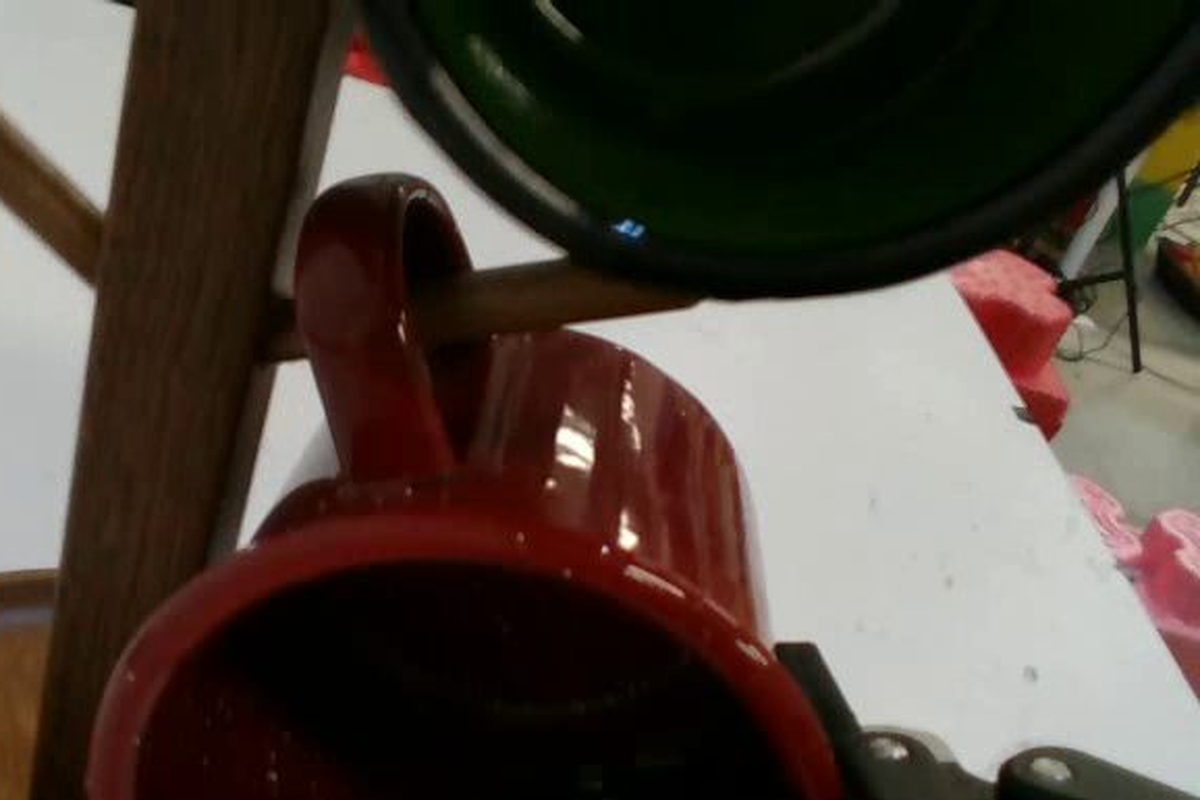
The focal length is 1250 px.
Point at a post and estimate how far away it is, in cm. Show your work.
Location: (185, 312)
Opposite edges: (82, 420), (254, 446)
Size in pixels = √((254 - 82)² + (446 - 420)²) = 174 px
Real size ≈ 2.5 cm
Distance = focal length × real size / size in pixels = 1250 × 2.5 / 174 = 18.0 cm
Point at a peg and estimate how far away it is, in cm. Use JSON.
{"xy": [513, 304], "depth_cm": 17.2}
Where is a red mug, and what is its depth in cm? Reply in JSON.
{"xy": [557, 478], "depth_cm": 13.8}
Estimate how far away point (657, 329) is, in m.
0.573
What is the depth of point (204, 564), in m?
0.201
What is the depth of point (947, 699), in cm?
40.4
